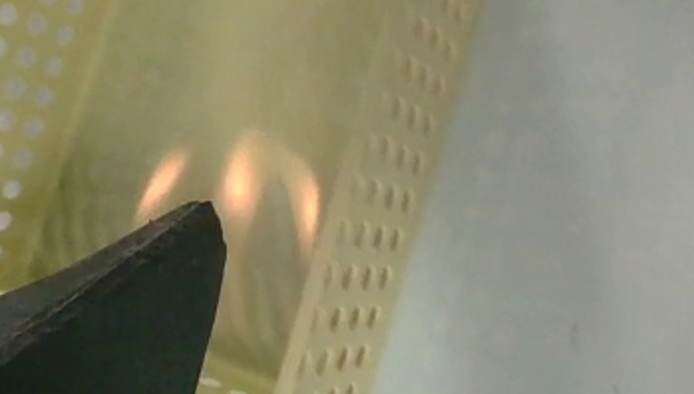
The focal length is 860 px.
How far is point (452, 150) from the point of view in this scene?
340 mm

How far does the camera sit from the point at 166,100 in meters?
0.409

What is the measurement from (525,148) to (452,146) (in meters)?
0.030

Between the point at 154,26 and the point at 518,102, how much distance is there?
0.187 m

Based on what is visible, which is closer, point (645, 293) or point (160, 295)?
point (160, 295)

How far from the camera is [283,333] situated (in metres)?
0.364

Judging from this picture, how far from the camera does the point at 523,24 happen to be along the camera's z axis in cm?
33.2

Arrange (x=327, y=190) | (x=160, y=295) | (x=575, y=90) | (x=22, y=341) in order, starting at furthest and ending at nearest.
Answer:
(x=327, y=190) > (x=575, y=90) > (x=160, y=295) > (x=22, y=341)

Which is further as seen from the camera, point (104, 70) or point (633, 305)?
point (104, 70)

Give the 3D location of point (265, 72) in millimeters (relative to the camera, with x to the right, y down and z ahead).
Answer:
(-35, -56, 386)

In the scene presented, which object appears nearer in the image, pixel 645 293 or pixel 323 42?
pixel 645 293

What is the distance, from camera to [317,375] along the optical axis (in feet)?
0.947

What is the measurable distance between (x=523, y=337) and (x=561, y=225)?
44 millimetres

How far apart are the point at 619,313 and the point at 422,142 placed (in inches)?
3.74

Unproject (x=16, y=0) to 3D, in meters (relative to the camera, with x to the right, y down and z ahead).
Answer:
(-0.142, -0.086, 0.390)

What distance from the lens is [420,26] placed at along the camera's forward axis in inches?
11.49

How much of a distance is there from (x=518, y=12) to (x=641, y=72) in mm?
56

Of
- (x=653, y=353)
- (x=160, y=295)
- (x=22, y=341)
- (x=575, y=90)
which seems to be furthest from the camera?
(x=575, y=90)

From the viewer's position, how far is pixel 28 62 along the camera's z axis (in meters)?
0.405

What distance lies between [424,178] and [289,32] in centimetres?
10.2

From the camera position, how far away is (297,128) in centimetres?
37.4

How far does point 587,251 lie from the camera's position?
0.310m

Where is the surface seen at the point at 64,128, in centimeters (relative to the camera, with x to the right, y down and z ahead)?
(-13.2, -3.4, 42.9)
